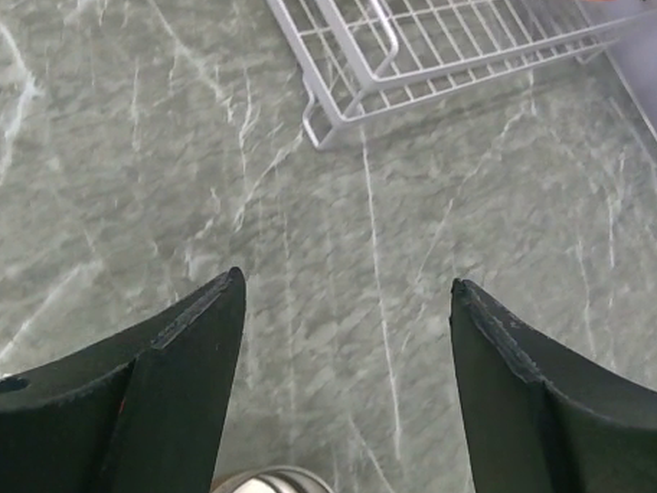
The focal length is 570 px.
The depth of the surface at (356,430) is 0.402 m.
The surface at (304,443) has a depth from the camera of 0.385 m.
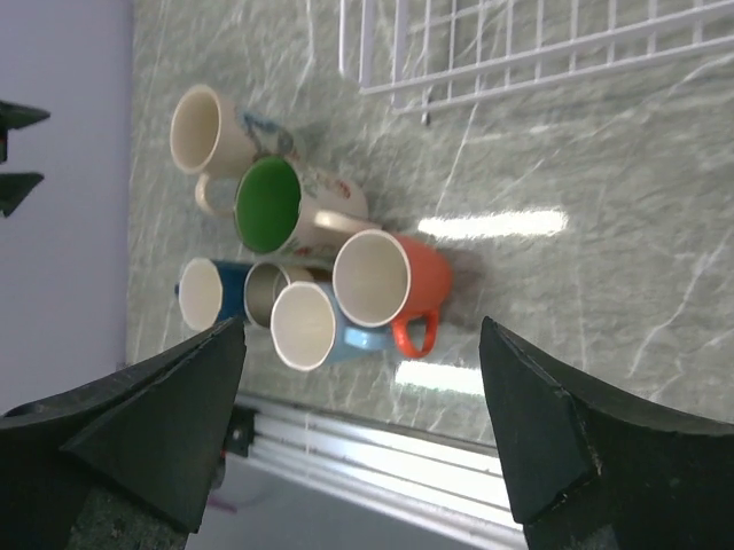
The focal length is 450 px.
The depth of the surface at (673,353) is 0.343 m.
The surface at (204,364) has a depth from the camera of 0.115 m.
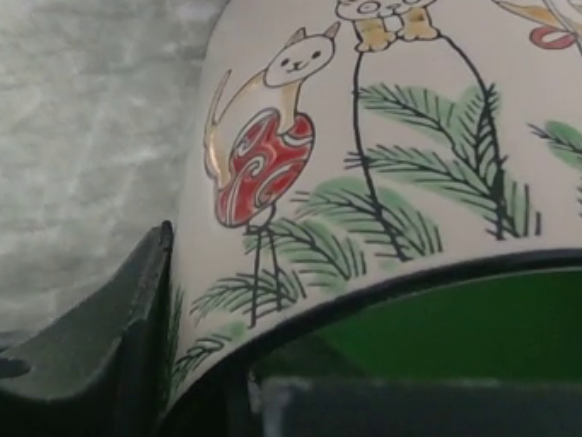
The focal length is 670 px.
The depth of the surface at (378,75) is 0.095 m.
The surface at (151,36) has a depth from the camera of 0.164 m.
